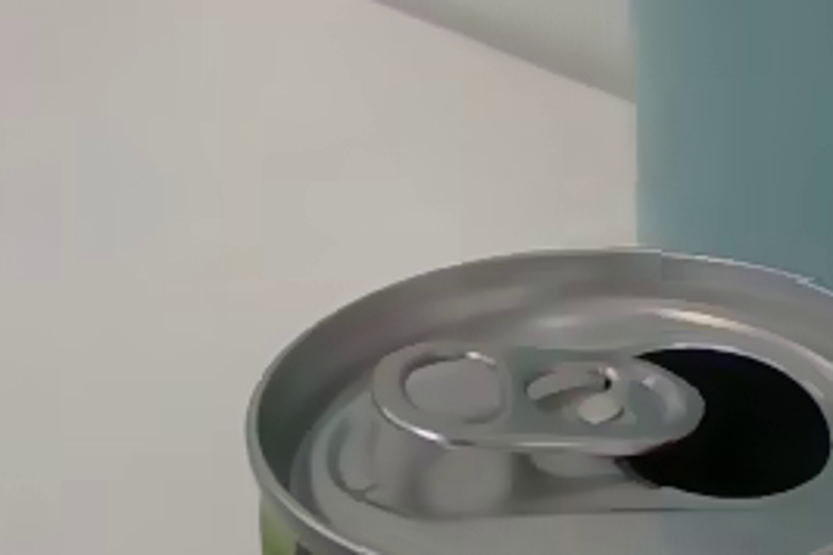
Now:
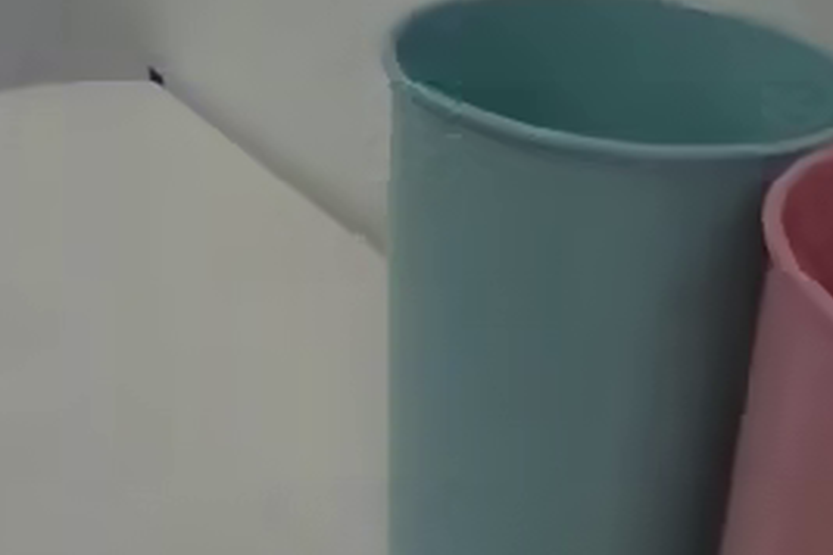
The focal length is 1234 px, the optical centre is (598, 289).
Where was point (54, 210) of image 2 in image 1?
[8, 62]
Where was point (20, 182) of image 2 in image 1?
out of view
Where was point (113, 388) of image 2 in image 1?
[130, 277]
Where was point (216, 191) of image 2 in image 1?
[233, 10]
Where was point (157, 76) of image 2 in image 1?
out of view
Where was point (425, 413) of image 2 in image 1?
[775, 160]
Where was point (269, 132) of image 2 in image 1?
out of view
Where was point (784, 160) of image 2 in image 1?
out of view
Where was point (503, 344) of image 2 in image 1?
out of view
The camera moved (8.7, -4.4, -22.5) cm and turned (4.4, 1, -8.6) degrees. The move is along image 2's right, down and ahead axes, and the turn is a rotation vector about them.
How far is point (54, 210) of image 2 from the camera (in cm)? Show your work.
In image 1: (8, 62)
Lens distortion: small
Without the rotation = (8, 62) rotated by (-4.4, -1, 8.6) degrees = (23, 71)
Shift in y = 71 - 210 = -139 px
Pixels from centre = 71 - 289 = -218 px
Depth = (focal length * move down - pixels from centre * move ahead) / shift = (1234 * (-4.4) - (-218) * (-22.5)) / (-139) = (-5429.6 - 4905) / (-139) = -10334.6 / (-139) = 74.3 cm
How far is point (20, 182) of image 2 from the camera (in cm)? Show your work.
In image 1: out of view, so can't triangulate
Depth: about 76.3 cm
